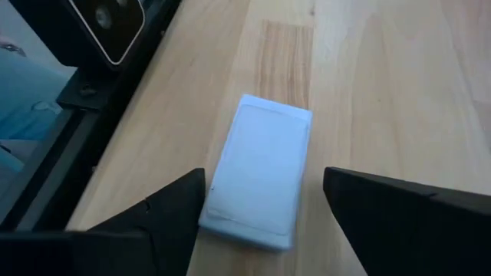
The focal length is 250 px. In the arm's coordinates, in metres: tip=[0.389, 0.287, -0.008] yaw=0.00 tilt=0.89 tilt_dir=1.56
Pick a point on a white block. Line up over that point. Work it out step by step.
White block: pixel (251, 202)
Spot straight below the gripper: (268, 180)
Offset right in the image ≈ -0.009 m
Offset up in the image ≈ -0.014 m
Image right, in the arm's axes = (cos(yaw), sin(yaw)) = (cos(0.00), sin(0.00)) = (1.000, 0.000)
Image up, in the arm's axes = (-sin(yaw), cos(yaw)) = (0.000, 1.000)
Move = offset right * image right + offset up * image up = -0.009 * (1.000, 0.000) + (-0.014) * (0.000, 1.000) = (-0.009, -0.014) m
Target = tip + move = (0.389, 0.287) + (-0.009, -0.014) = (0.380, 0.273) m
Length of the move = sqrt((-0.009)^2 + (-0.014)^2) = 0.017 m
Already lined up (within 0.02 m)? 0.017 < 0.02, so yes
